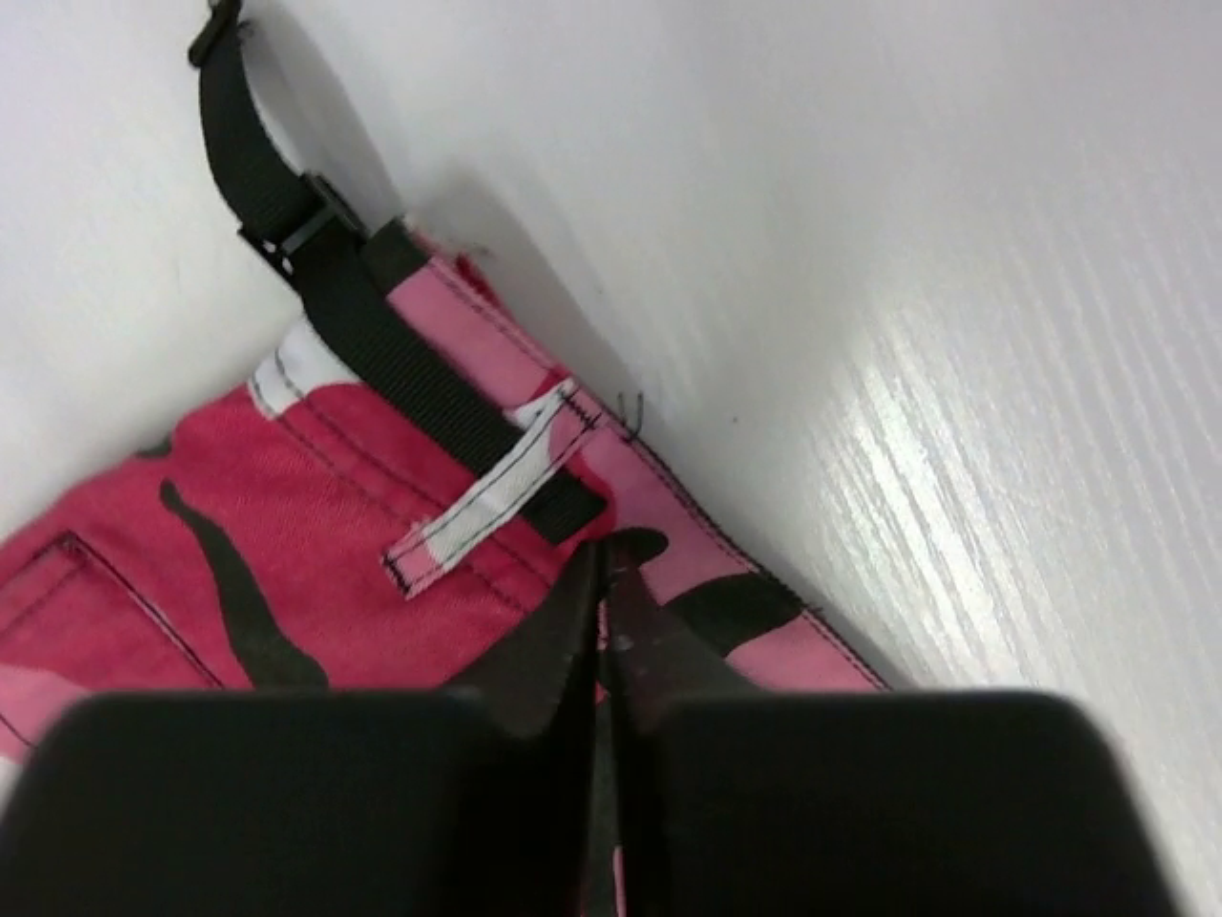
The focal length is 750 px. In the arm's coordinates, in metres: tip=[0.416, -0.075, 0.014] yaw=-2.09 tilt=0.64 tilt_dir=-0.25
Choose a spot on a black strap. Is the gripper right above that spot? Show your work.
Black strap: at (298, 224)
Spot straight below the gripper: (604, 553)
Error right in the image ≈ -0.052 m
Error up in the image ≈ 0.066 m
Image right, in the arm's axes = (cos(yaw), sin(yaw)) = (cos(-2.09), sin(-2.09)) = (-0.496, -0.868)
Image up, in the arm's axes = (-sin(yaw), cos(yaw)) = (0.868, -0.496)
Move = error right * image right + error up * image up = -0.052 * (-0.496, -0.868) + 0.066 * (0.868, -0.496) = (0.083, 0.012) m
New position = tip + move = (0.416, -0.075) + (0.083, 0.012) = (0.499, -0.063) m
Distance to move = sqrt(0.083^2 + 0.012^2) = 0.084 m
Lined up (within 0.02 m)? 0.084 >= 0.02, so no
